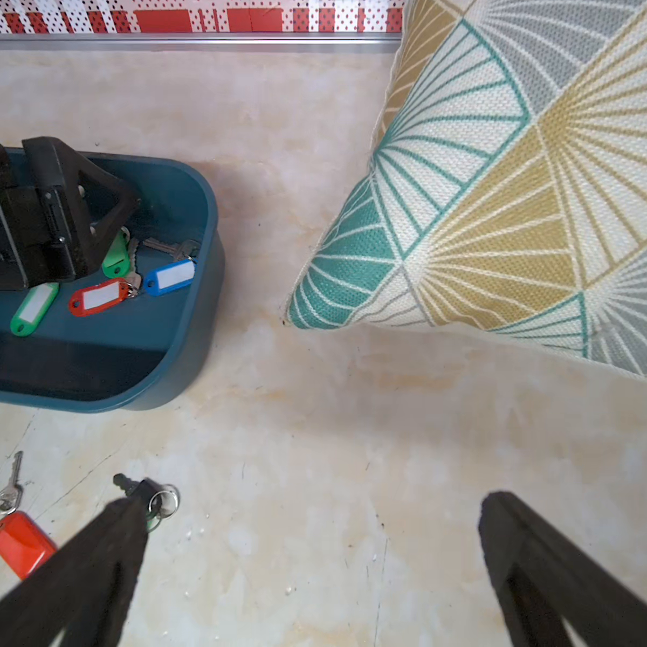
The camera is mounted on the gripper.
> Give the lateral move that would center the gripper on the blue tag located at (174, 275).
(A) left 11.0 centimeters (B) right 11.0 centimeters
(A) left 11.0 centimeters
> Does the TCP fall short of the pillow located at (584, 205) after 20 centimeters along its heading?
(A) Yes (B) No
(B) No
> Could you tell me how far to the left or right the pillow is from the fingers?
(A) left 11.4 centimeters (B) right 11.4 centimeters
(B) right 11.4 centimeters
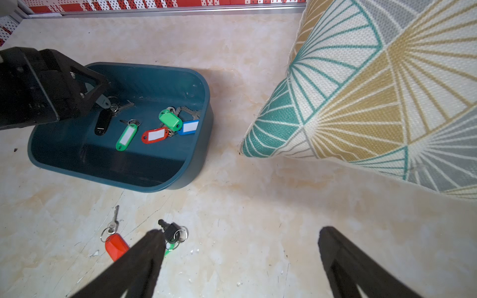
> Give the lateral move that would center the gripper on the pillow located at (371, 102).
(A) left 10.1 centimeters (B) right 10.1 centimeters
(B) right 10.1 centimeters
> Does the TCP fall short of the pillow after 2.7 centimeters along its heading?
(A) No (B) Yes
(B) Yes
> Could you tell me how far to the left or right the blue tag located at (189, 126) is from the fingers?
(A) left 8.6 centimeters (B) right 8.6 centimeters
(A) left 8.6 centimeters
